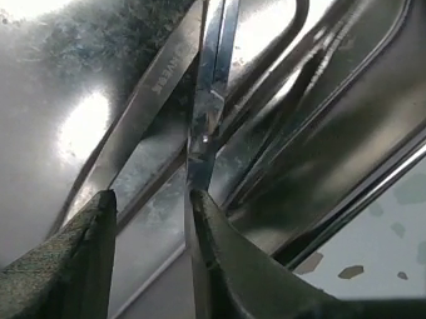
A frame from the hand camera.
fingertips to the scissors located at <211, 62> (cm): 4
